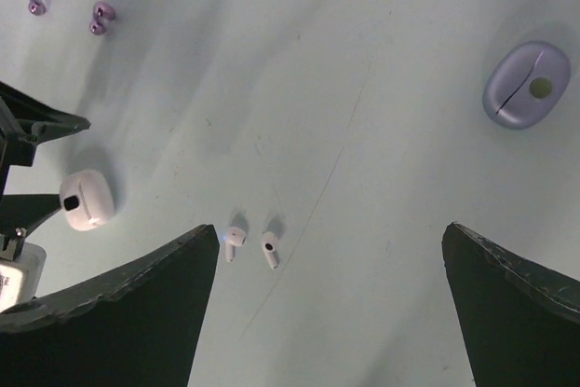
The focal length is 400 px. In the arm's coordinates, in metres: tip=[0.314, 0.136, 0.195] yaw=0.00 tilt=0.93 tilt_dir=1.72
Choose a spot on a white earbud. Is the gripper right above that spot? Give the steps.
White earbud: pixel (268, 237)
Going straight down, the gripper lands at: (375, 213)
Offset right in the picture ~ -0.090 m
Offset up in the picture ~ -0.020 m
Picture right, in the arm's axes = (cos(yaw), sin(yaw)) = (cos(0.00), sin(0.00)) = (1.000, 0.000)
Picture up, in the arm's axes = (-sin(yaw), cos(yaw)) = (0.000, 1.000)
Move = offset right * picture right + offset up * picture up = -0.090 * (1.000, 0.000) + (-0.020) * (0.000, 1.000) = (-0.090, -0.020) m
Target = tip + move = (0.314, 0.136) + (-0.090, -0.020) = (0.224, 0.116) m
Distance to move = sqrt((-0.090)**2 + (-0.020)**2) = 0.092 m
Lined up (within 0.02 m)? 0.092 >= 0.02, so no
